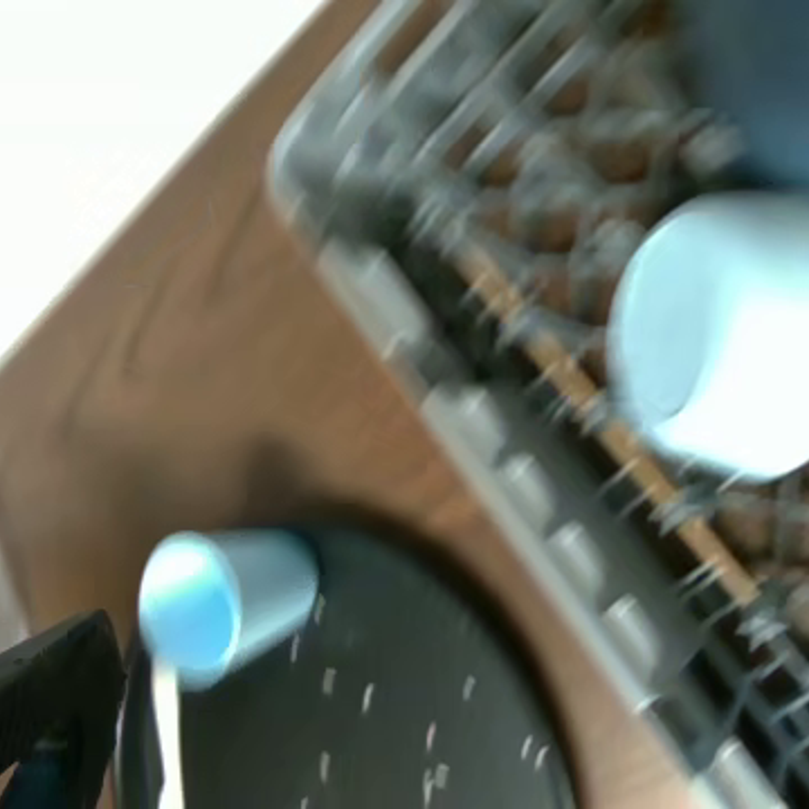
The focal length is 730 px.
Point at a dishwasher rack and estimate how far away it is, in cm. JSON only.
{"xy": [495, 142], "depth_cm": 41.7}
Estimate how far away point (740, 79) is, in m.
0.280
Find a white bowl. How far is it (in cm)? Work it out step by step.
Pixel: (751, 300)
Edge pixels: (712, 468), (781, 193)
Apparent size = sqrt((781 - 712)**2 + (468 - 193)**2) = 284 px
Real size ~ 10.6 cm
Depth = focal length * real size / apparent size = 730 * 10.6 / 284 = 27.2 cm
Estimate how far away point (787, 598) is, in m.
0.348
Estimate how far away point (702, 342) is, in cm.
26.3
